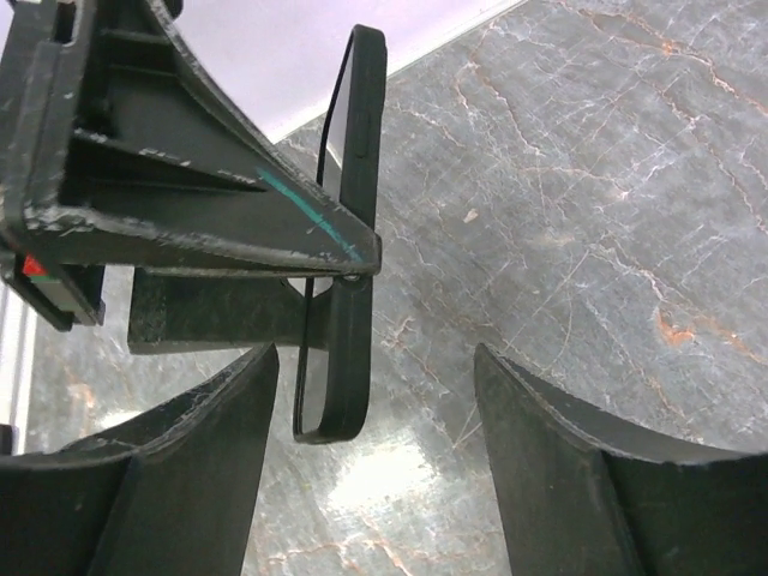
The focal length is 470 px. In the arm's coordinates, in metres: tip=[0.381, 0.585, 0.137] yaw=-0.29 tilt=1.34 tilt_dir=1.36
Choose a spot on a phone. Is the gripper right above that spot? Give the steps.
Phone: pixel (334, 372)
Spot straight below the gripper: (375, 354)
Gap right in the picture ≈ -0.005 m
Gap up in the picture ≈ -0.011 m
Picture right, in the arm's axes = (cos(yaw), sin(yaw)) = (cos(-0.29), sin(-0.29)) = (0.958, -0.286)
Picture up, in the arm's axes = (-sin(yaw), cos(yaw)) = (0.286, 0.958)
Move = gap right * picture right + gap up * picture up = -0.005 * (0.958, -0.286) + (-0.011) * (0.286, 0.958) = (-0.008, -0.009) m
Goal = tip + move = (0.381, 0.585) + (-0.008, -0.009) = (0.373, 0.576) m
Distance to move = sqrt((-0.008)^2 + (-0.009)^2) = 0.012 m
Lined up (within 0.02 m)? 0.012 < 0.02, so yes
